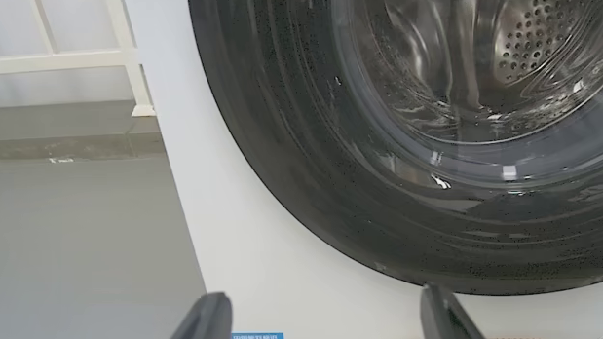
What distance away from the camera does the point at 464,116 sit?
1.350 feet

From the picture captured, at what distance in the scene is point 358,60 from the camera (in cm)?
36.8

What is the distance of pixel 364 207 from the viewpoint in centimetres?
38.2

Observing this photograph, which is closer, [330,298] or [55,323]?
[330,298]

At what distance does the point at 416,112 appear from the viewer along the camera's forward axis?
0.402 meters

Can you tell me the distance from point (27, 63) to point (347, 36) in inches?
39.84

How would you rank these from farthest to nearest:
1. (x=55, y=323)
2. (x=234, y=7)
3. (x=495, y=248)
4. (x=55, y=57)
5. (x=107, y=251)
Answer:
(x=55, y=57) → (x=107, y=251) → (x=55, y=323) → (x=495, y=248) → (x=234, y=7)

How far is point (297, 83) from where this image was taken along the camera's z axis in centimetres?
35.1

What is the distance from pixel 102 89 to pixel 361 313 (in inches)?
38.50

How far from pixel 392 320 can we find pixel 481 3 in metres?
0.305

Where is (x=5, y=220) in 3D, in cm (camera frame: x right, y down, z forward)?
(-56.4, 9.9, 95.0)

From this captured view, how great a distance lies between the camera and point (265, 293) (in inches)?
18.51

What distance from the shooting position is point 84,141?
1087mm

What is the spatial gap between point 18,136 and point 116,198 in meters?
0.301

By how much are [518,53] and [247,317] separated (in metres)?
0.352

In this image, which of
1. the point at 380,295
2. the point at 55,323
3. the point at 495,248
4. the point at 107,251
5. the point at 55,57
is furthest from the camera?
the point at 55,57

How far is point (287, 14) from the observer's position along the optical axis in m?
0.334

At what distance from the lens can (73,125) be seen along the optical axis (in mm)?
1127

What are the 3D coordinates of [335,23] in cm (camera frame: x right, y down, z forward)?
(2.4, -10.2, 34.9)

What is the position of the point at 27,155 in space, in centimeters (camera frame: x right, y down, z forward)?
(-60.0, -2.9, 110.7)

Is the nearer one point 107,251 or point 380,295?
point 380,295

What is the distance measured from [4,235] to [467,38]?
88.3 centimetres
